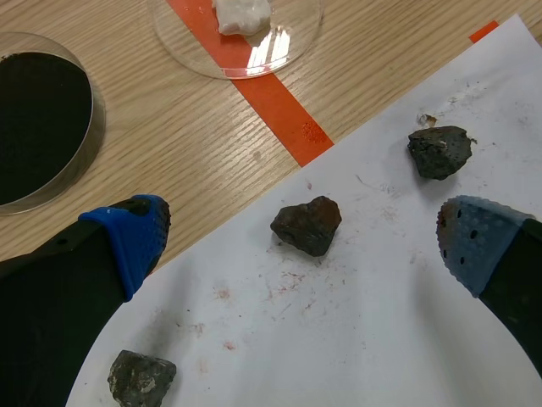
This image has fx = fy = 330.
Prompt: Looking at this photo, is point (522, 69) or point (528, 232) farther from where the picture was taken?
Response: point (522, 69)

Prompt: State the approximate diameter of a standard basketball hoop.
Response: About 18 inches (46 cm)

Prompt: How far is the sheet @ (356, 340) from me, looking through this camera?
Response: 137 mm

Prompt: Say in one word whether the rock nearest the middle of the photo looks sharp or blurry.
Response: Sharp

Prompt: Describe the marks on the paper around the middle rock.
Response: Reddish-brown smudges and specks

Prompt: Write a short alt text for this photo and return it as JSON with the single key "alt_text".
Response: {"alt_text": "Three dark rocks on white paper between two gripper fingers, with round dishes nearby on a wooden table."}

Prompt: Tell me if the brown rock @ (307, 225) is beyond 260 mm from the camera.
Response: nope

